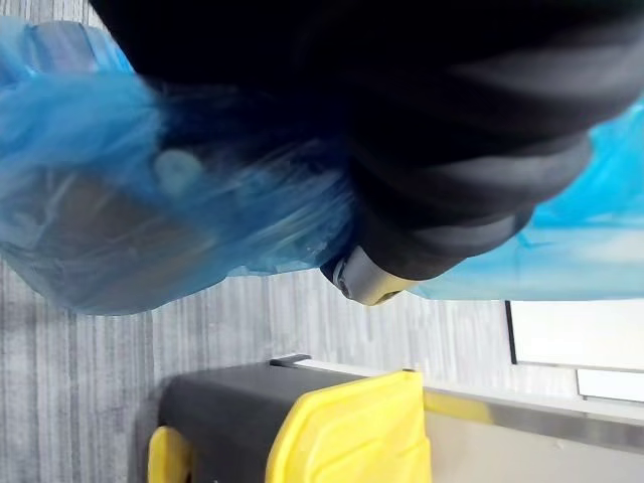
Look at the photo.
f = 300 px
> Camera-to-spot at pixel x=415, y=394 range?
Approx. 47.2 cm.
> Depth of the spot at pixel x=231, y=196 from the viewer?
Approx. 8.2 cm.
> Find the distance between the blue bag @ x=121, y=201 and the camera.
Approx. 8.3 cm.
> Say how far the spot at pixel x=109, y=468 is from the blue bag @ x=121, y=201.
Approx. 67.5 cm.
